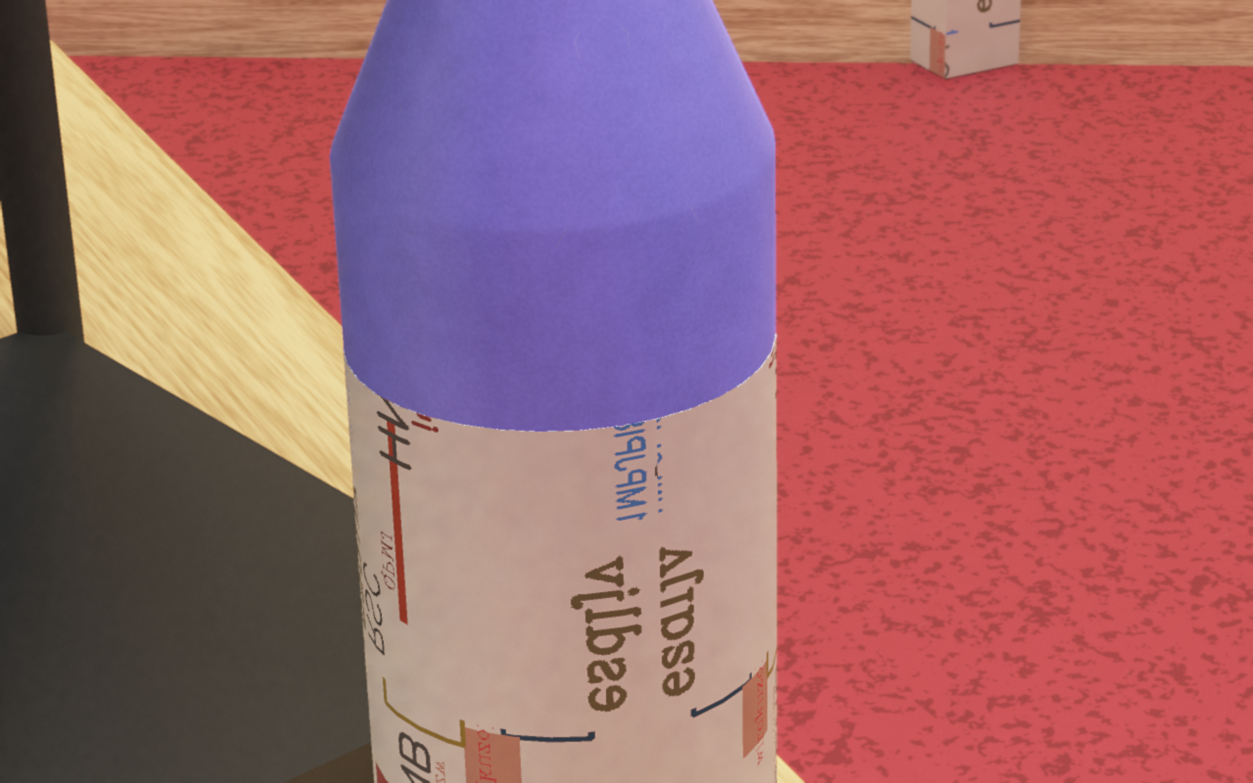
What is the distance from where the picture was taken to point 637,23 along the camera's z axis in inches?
18.78

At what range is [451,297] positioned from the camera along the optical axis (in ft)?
1.586

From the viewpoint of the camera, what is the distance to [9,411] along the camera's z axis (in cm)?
81.6

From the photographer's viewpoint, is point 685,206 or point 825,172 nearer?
point 685,206

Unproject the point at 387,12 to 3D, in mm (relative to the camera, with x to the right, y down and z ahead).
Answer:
(-40, -63, 493)

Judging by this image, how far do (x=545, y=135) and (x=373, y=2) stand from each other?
2.612 m

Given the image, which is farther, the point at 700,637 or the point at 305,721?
the point at 305,721

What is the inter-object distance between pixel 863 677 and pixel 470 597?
4.854 ft

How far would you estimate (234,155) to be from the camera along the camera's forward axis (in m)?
2.840

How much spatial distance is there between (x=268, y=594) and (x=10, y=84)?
0.190 m

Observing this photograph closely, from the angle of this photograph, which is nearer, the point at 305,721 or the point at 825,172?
the point at 305,721

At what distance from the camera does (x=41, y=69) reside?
0.828 m

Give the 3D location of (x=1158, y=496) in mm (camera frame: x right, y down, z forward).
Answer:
(390, 77, 2183)

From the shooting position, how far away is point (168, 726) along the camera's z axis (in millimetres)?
670

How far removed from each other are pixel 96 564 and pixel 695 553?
271 mm

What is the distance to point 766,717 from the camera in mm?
544

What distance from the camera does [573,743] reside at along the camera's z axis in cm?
51.7

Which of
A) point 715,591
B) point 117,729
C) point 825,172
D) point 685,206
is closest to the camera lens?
point 685,206

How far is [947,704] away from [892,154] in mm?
967

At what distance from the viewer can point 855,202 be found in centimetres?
270.0

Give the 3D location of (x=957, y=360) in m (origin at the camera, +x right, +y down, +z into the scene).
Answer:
(0.267, -0.025, 2.398)

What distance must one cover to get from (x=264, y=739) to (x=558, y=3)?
24.7 centimetres

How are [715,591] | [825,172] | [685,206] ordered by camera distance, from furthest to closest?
1. [825,172]
2. [715,591]
3. [685,206]
